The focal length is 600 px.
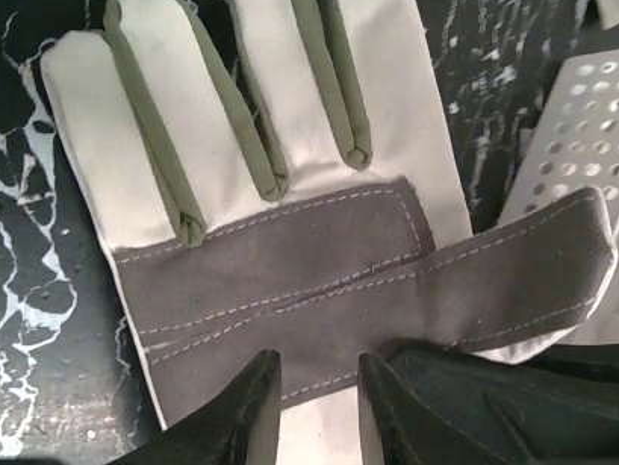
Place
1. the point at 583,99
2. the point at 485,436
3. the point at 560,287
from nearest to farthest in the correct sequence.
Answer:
1. the point at 560,287
2. the point at 485,436
3. the point at 583,99

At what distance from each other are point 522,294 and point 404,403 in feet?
0.316

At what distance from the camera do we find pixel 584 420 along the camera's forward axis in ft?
0.593

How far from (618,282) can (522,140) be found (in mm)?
196

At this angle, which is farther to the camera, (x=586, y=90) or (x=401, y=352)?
(x=586, y=90)

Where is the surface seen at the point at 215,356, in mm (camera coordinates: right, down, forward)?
(-36, 48, 225)

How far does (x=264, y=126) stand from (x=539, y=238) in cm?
10.7

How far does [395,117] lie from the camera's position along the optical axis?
224mm

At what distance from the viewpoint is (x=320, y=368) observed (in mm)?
219

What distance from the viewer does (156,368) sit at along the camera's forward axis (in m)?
0.228

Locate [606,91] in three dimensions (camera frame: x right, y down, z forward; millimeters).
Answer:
(186, -88, 375)

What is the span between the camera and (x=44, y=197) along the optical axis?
0.218 m

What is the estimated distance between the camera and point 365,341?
0.703 feet

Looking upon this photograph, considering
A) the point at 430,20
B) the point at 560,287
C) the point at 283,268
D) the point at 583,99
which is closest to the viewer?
the point at 560,287

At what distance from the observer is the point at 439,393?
20.2cm

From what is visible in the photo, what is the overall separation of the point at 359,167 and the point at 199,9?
0.094 m

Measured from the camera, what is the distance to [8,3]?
205mm

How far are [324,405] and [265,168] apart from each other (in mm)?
91

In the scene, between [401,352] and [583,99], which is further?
[583,99]

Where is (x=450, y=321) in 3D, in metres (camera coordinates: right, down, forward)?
(0.048, 0.031, 0.201)

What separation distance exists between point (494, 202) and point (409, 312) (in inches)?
8.06

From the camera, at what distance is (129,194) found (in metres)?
0.218

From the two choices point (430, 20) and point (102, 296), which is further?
point (430, 20)
